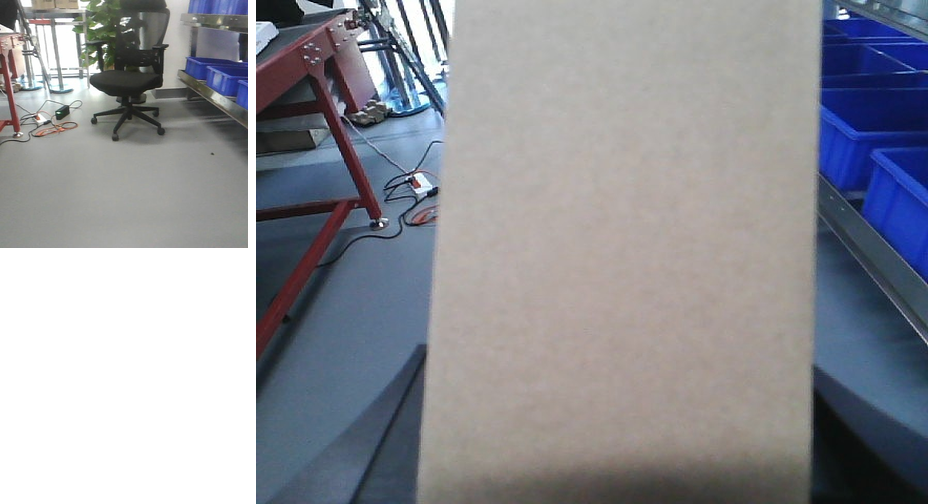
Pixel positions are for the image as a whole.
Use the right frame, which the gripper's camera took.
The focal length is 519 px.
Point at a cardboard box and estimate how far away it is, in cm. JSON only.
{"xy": [624, 264], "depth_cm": 7.3}
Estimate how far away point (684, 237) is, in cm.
7.3
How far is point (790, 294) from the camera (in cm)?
7.4
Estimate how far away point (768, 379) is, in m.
0.074
